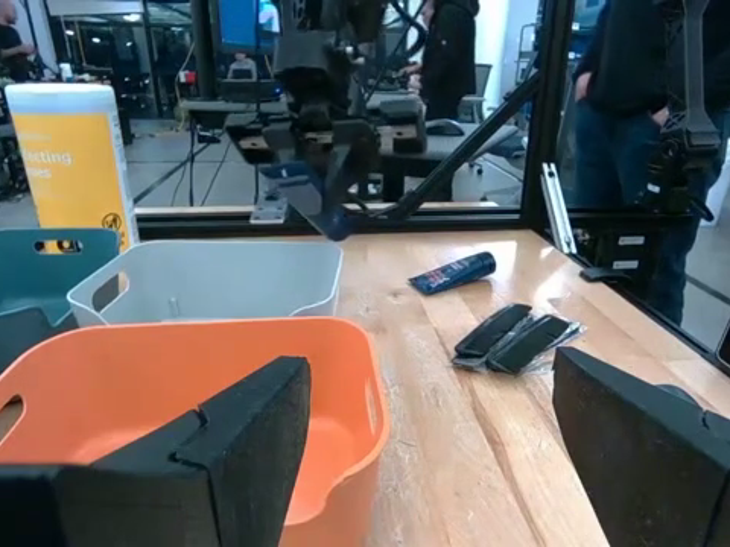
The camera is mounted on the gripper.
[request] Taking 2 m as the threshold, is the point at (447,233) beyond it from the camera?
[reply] No
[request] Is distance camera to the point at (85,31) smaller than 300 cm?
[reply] No
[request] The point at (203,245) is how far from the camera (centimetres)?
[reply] 47.8 cm
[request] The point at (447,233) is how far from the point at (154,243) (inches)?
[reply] 17.3 in
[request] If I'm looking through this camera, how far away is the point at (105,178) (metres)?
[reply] 0.591 m
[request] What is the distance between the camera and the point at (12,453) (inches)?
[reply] 10.8 in
